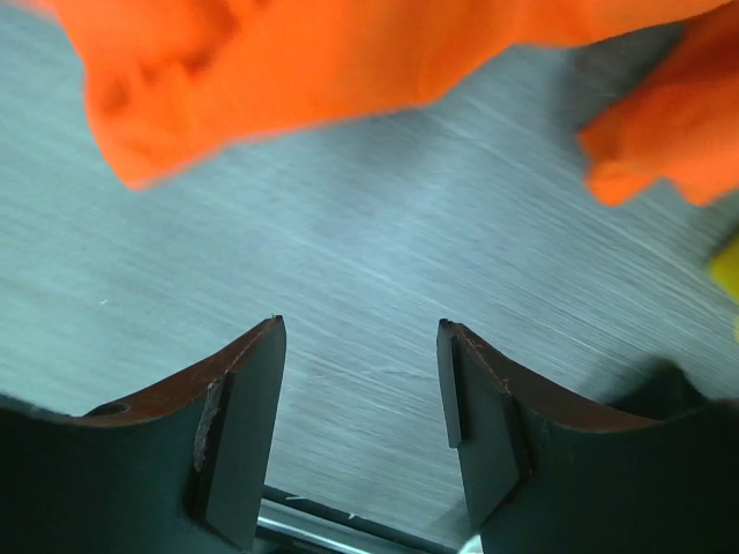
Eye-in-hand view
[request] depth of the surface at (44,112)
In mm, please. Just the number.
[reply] 205
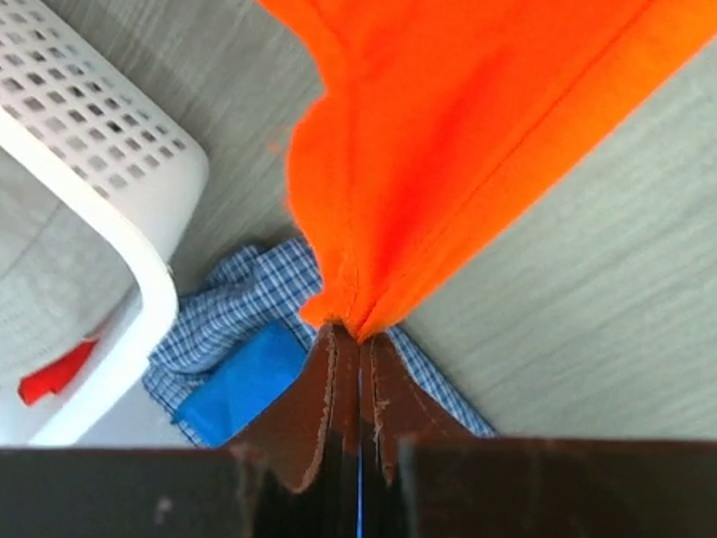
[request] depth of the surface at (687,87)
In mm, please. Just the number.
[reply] 231
